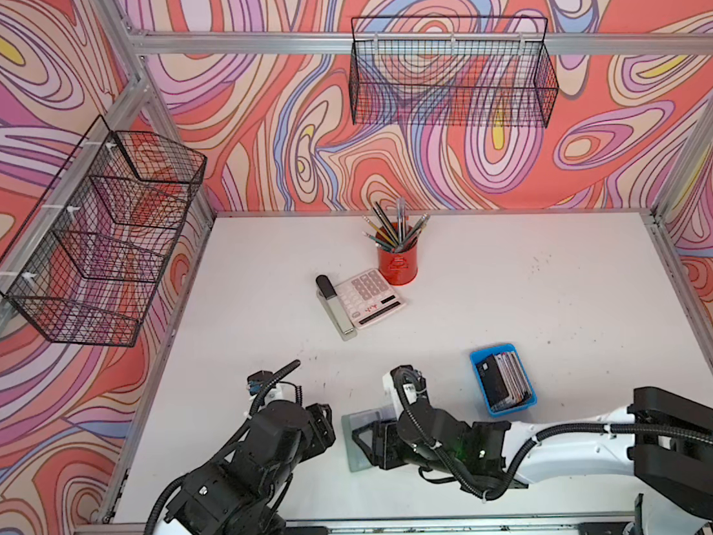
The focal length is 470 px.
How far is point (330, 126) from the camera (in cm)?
109.0
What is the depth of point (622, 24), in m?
0.935
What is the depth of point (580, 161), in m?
1.179
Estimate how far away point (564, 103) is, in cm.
105.4
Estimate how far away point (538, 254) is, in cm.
115.4
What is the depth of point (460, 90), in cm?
104.0
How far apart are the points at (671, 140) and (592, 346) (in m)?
0.543
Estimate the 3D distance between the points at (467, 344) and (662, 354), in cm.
40.3
